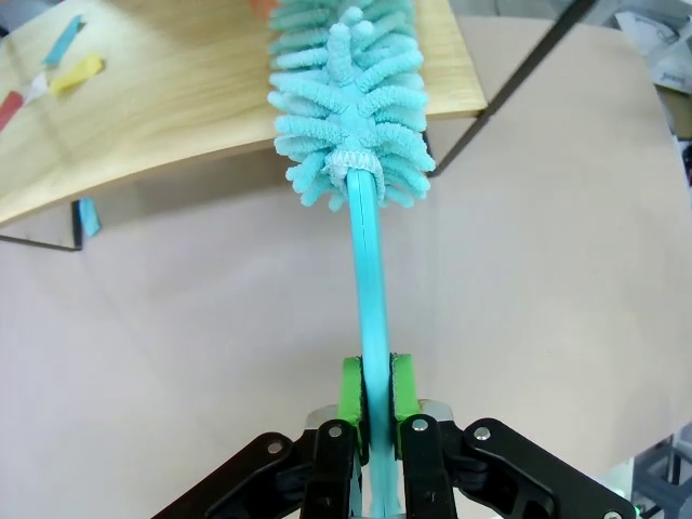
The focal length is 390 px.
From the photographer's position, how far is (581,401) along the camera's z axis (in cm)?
39.0

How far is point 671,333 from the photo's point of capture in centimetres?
40.2

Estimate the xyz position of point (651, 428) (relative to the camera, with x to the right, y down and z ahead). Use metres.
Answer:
(0.412, 0.223, 0.394)

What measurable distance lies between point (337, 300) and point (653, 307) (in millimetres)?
405

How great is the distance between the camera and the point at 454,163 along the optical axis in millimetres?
395

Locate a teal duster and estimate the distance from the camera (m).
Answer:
(348, 107), 0.137 m

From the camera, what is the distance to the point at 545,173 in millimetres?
401

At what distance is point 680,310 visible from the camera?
1.327ft

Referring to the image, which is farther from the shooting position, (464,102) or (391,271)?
(391,271)

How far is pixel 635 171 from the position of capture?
0.409 m

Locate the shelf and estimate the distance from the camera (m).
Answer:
[162,119], 0.220 m

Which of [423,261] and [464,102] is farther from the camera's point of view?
[423,261]

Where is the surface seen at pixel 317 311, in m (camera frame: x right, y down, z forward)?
(-0.034, 0.044, 0.380)

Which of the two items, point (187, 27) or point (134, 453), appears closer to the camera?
point (187, 27)

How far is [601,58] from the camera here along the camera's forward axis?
0.416 m

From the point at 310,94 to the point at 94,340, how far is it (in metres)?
0.382

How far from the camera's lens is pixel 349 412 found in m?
0.117

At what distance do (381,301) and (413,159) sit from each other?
0.180 feet

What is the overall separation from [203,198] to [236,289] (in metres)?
0.100
